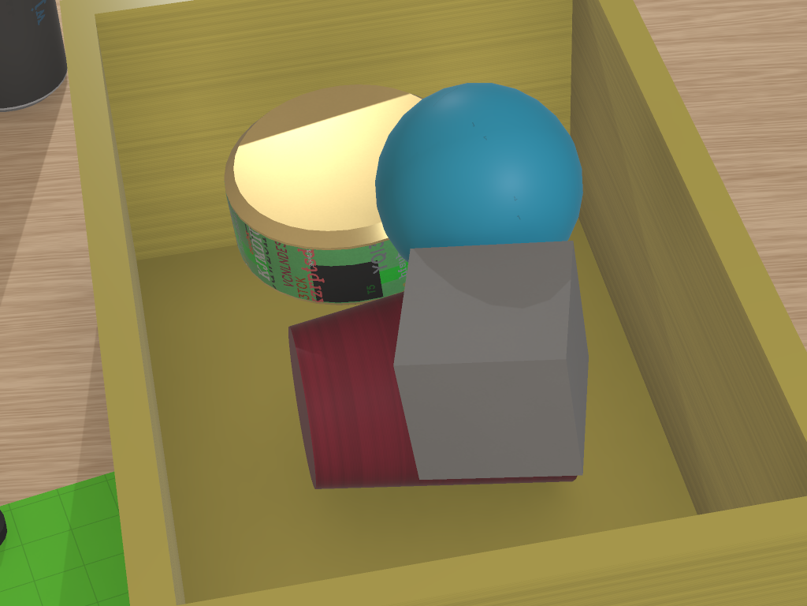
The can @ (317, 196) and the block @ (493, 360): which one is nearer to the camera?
The block.
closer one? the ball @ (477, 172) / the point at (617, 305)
The ball @ (477, 172).
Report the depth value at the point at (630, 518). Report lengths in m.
0.695 m.
